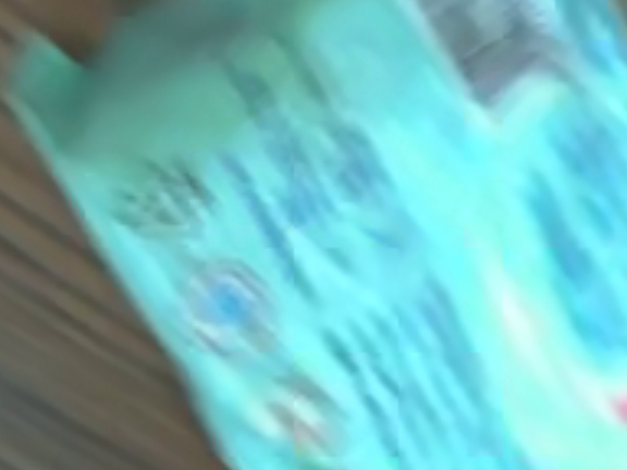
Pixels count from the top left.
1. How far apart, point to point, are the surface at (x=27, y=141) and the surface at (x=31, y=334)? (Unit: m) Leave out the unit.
0.031
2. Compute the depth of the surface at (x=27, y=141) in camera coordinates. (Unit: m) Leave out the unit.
0.155
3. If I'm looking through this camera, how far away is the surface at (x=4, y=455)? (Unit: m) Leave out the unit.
0.168
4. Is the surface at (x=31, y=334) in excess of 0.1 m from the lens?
Yep
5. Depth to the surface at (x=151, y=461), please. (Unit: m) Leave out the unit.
0.173
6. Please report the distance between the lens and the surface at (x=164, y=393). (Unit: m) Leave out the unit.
0.170
